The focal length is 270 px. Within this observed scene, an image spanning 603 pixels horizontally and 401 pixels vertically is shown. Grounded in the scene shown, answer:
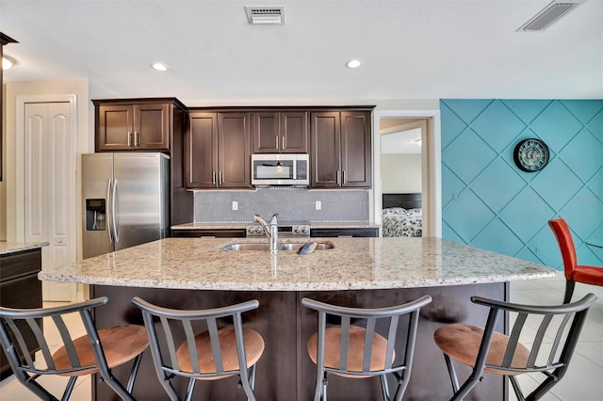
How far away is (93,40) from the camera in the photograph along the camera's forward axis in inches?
94.4

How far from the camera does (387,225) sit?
581 cm

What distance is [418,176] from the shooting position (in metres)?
7.76

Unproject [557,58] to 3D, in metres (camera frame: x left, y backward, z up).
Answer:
(-2.62, -2.82, 1.45)

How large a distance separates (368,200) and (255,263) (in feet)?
9.24

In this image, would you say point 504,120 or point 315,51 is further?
point 504,120

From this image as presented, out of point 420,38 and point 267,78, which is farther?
point 267,78

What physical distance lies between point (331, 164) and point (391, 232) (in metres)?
2.77

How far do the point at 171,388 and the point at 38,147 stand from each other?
12.0 ft

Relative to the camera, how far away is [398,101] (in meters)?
3.90

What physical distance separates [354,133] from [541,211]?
299cm

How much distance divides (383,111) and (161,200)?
10.2 feet

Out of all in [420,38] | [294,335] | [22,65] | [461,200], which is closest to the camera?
[294,335]

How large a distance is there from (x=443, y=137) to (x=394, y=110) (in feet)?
2.65

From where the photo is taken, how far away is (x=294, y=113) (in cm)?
361

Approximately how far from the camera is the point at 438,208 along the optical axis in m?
3.85

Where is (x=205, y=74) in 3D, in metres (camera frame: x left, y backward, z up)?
(1.07, -3.08, 1.41)

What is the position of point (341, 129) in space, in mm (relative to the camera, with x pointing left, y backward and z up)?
(-530, -3639, 942)

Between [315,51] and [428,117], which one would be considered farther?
[428,117]

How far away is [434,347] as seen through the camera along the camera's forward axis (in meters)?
1.40

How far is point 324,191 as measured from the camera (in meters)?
3.97

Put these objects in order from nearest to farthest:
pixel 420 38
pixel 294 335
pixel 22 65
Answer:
pixel 294 335, pixel 420 38, pixel 22 65

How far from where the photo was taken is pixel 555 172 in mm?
4016
